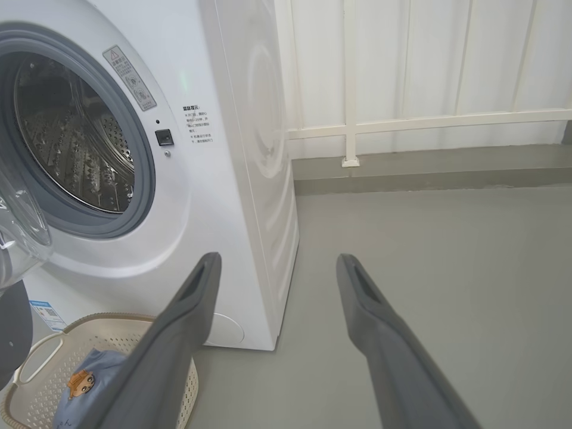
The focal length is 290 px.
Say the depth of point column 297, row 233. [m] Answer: 0.918 m
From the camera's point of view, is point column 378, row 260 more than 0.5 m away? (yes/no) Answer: yes
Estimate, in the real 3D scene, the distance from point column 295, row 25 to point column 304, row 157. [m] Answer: 0.516 m
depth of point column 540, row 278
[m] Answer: 0.711 m
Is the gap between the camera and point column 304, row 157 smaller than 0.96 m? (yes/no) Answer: no
